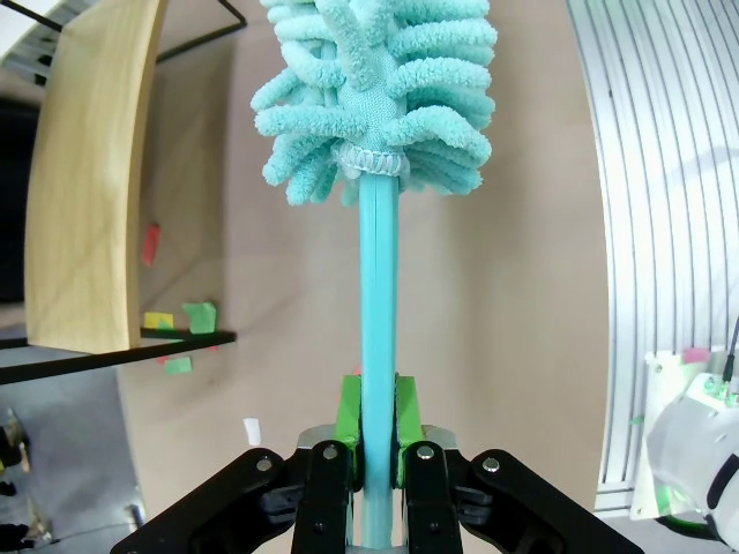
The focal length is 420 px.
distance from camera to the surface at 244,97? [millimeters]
459 millimetres
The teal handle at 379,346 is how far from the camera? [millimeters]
114 millimetres
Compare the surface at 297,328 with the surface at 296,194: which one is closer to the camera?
the surface at 296,194
